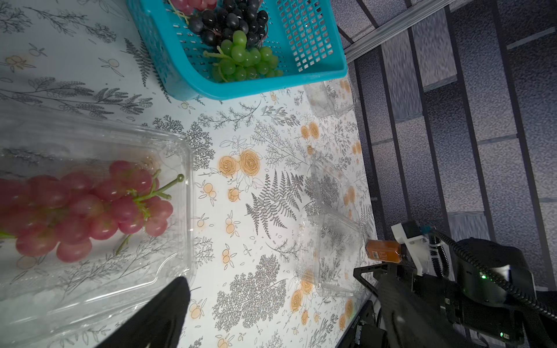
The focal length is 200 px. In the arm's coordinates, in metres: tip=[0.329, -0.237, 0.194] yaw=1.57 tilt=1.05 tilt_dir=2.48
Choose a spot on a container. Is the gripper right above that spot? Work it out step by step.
Container: pixel (57, 297)
Going straight down, the gripper lands at: (163, 257)
Gap right in the picture ≈ -0.072 m
Gap up in the picture ≈ -0.022 m
Picture right, in the arm's axes = (cos(yaw), sin(yaw)) = (cos(1.57), sin(1.57)) = (0.001, 1.000)
Picture up, in the arm's axes = (-sin(yaw), cos(yaw)) = (-1.000, 0.001)
Move = gap right · picture right + gap up · picture up = -0.072 · (0.001, 1.000) + (-0.022) · (-1.000, 0.001) = (0.022, -0.072) m
Goal = tip + move = (0.329, -0.237) + (0.022, -0.072) = (0.351, -0.309) m
Length of the move = √(0.022² + (-0.072)²) = 0.075 m
Lined up (within 0.02 m)? 0.075 ≥ 0.02, so no
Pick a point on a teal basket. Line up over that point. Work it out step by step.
Teal basket: pixel (302, 40)
Going straight down, the gripper lands at: (163, 257)
Gap right in the picture ≈ 0.184 m
Gap up in the picture ≈ 0.380 m
Picture right, in the arm's axes = (cos(yaw), sin(yaw)) = (cos(1.57), sin(1.57)) = (0.001, 1.000)
Picture up, in the arm's axes = (-sin(yaw), cos(yaw)) = (-1.000, 0.001)
Move = gap right · picture right + gap up · picture up = 0.184 · (0.001, 1.000) + 0.380 · (-1.000, 0.001) = (-0.380, 0.184) m
Goal = tip + move = (0.329, -0.237) + (-0.380, 0.184) = (-0.051, -0.053) m
Length of the move = √((-0.380)² + 0.184²) = 0.422 m
Lined up before the move (within 0.02 m)? 0.422 ≥ 0.02, so no
